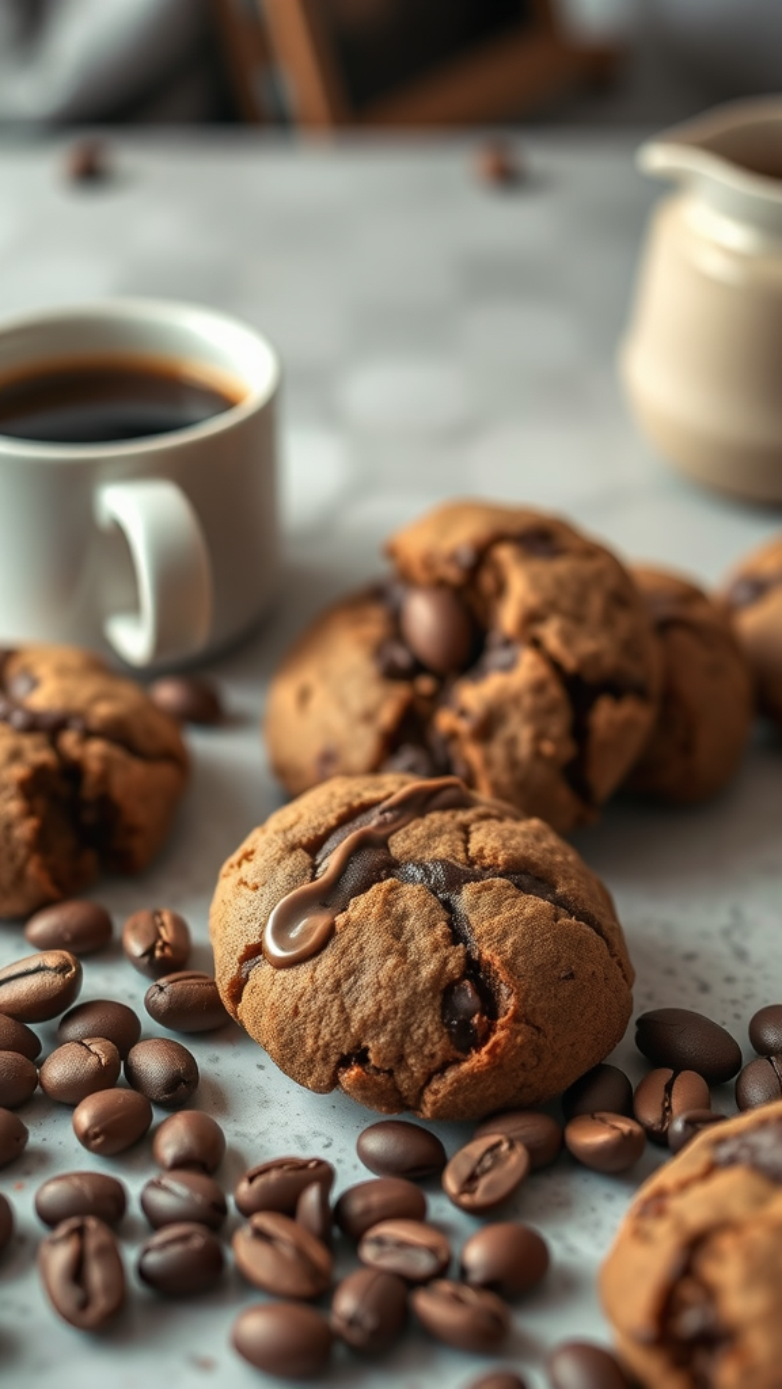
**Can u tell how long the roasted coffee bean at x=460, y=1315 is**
roughly 1.2 centimetres

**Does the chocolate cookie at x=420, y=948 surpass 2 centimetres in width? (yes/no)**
yes

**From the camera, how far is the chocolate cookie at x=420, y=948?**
roughly 30.2 centimetres

